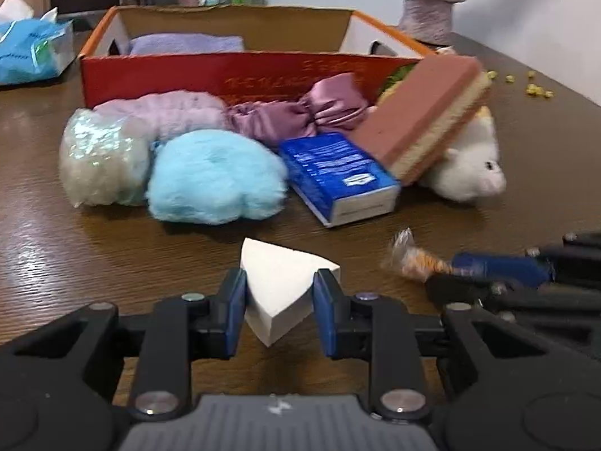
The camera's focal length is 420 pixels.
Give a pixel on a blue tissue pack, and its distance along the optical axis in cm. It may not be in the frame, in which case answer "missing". [340, 177], 26.0 cm
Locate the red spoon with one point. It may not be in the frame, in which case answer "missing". missing
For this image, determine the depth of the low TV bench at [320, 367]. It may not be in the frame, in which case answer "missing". missing
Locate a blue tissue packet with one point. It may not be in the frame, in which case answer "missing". [13, 50]
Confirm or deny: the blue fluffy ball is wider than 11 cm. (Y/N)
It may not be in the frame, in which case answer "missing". N
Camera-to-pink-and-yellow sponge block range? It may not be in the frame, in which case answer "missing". roughly 25.9 cm
